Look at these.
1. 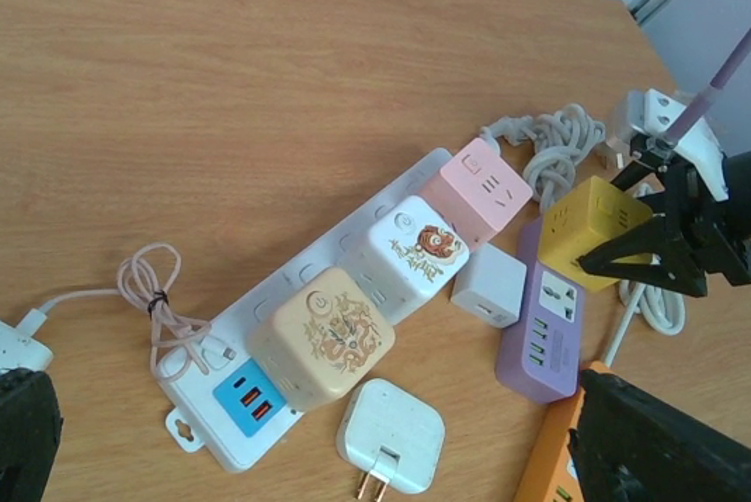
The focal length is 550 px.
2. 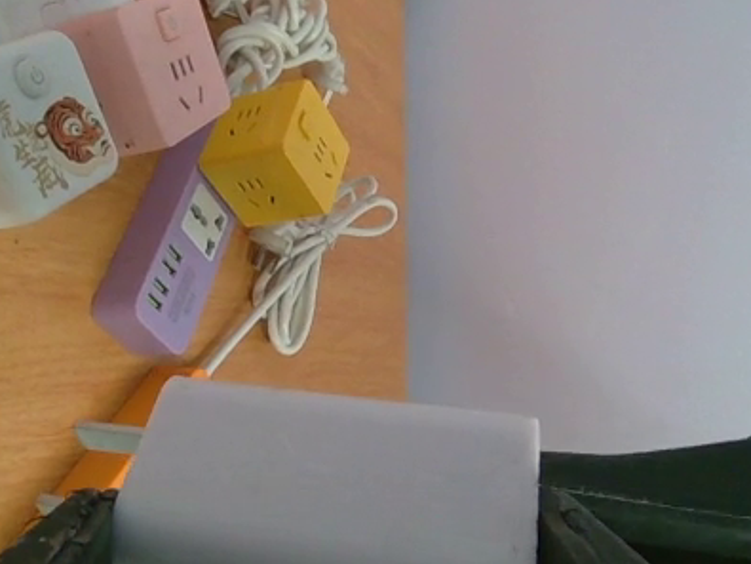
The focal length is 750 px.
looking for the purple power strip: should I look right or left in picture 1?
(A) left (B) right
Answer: (B)
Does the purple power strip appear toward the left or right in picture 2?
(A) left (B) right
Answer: (A)
